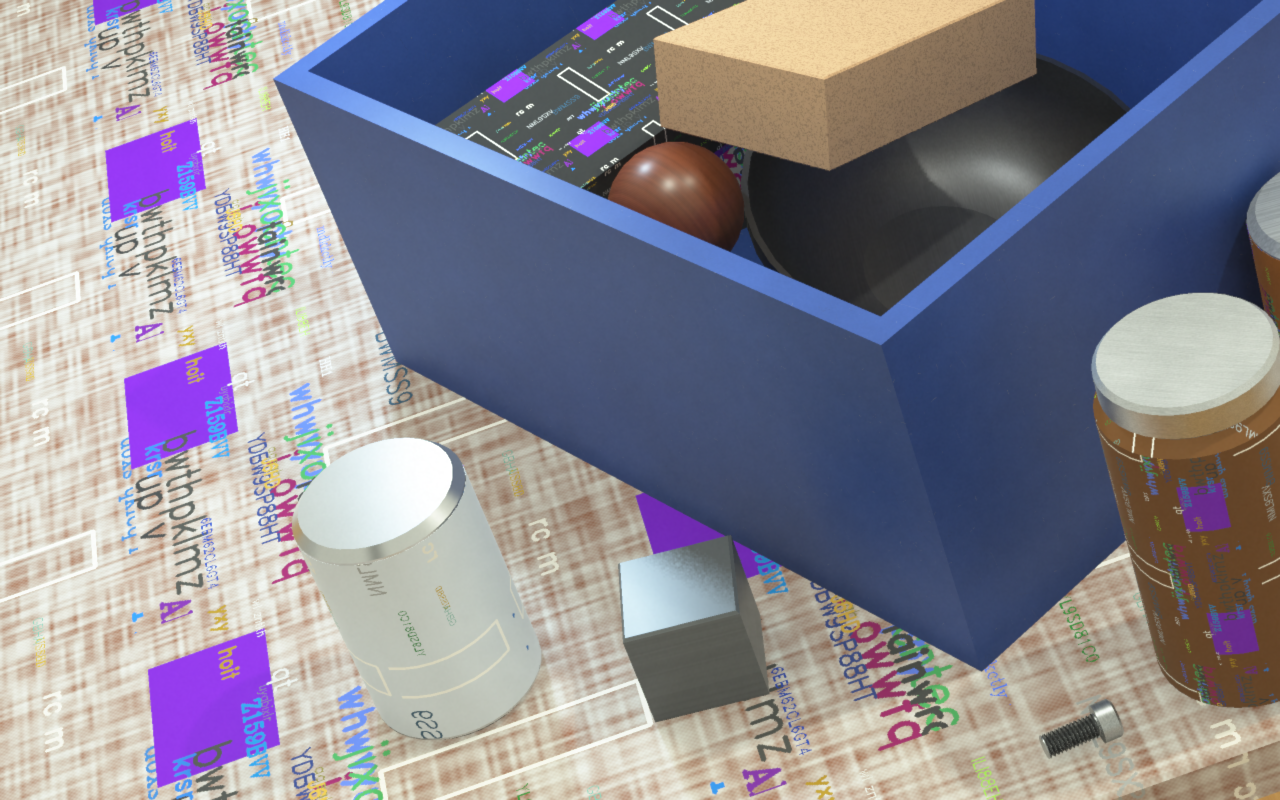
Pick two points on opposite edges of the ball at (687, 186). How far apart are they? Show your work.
Real span ≈ 5.4 cm
Edges: (628, 161), (743, 211)
Apparent span = √((743 − 628)² + (211 − 161)²) = 125 px
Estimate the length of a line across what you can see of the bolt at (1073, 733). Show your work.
Real span ≈ 3.1 cm
Edges: (1042, 747), (1118, 715)
Apparent span = √((1118 − 1042)² + (747 − 715)²) = 82 px
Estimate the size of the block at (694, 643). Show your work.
Real span ≈ 6.6 cm
Edges: (671, 550), (711, 708)
Apparent span = √((711 − 671)² + (708 − 550)²) = 163 px
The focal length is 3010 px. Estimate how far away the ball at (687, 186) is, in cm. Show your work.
Depth = focal length × real span ÷ apparent span = 3010 × 5.4 ÷ 125 = 130.0 cm
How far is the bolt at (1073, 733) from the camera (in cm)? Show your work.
Depth = focal length × real span ÷ apparent span = 3010 × 3.1 ÷ 82 = 113.8 cm
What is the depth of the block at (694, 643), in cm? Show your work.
Depth = focal length × real span ÷ apparent span = 3010 × 6.6 ÷ 163 = 121.9 cm
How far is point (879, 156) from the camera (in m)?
1.40
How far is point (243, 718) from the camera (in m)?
1.30
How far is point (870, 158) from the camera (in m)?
1.40
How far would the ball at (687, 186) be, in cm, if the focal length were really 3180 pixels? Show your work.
Depth = focal length × real span ÷ apparent span = 3180 × 5.4 ÷ 125 = 137.4 cm
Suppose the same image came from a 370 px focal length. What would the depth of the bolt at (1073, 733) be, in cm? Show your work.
Depth = focal length × real span ÷ apparent span = 370 × 3.1 ÷ 82 = 14.0 cm
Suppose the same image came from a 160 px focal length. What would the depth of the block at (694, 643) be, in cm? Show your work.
Depth = focal length × real span ÷ apparent span = 160 × 6.6 ÷ 163 = 6.5 cm
